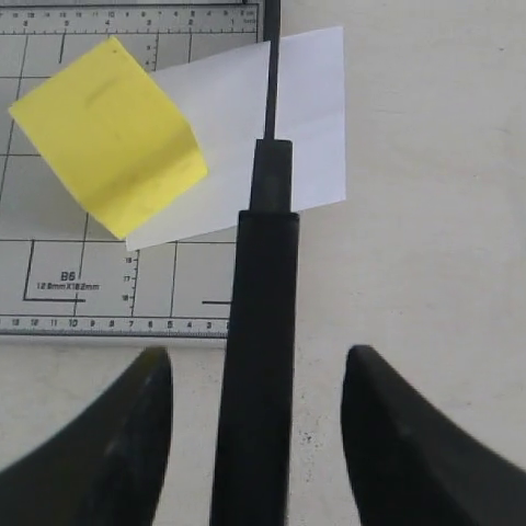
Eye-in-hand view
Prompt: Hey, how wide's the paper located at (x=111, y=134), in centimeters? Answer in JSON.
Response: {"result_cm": 6.0}

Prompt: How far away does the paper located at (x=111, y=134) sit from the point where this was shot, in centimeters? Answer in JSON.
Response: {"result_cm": 24.2}

